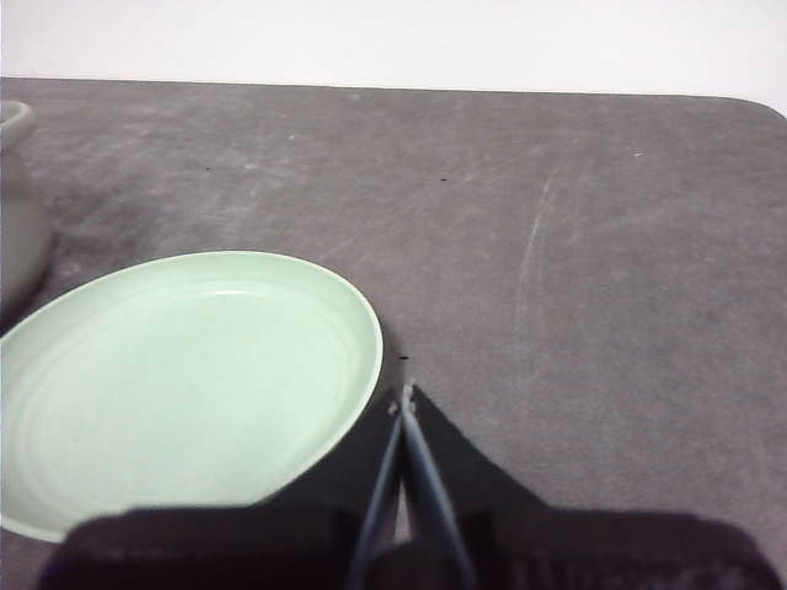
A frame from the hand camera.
The gap between the jaw tips and the plate at x=185, y=381 is about 203 mm.
